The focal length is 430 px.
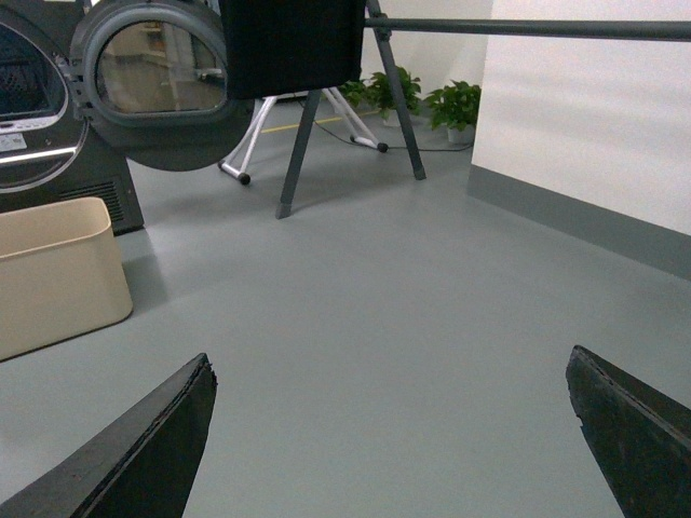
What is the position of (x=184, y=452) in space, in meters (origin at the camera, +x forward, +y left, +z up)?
(0.085, 0.032, -0.037)

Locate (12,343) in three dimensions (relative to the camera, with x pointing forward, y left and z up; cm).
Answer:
(87.4, 68.5, -16.3)

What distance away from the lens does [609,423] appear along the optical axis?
0.084m

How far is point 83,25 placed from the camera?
103.4 centimetres

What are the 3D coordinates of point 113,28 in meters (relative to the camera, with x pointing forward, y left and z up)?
(1.034, 0.564, 0.574)

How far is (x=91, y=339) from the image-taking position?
95.2 cm

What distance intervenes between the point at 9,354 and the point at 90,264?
243 mm

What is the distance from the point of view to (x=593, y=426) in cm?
8.9

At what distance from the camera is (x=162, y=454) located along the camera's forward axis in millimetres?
76

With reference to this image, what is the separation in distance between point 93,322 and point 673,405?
3.523 ft

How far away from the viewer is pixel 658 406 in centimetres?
7.6

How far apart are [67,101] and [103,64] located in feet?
0.475

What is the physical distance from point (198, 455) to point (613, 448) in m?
0.085

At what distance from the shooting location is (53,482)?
6.4 cm

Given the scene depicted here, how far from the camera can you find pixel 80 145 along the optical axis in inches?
45.72

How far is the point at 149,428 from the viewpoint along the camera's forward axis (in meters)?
0.074
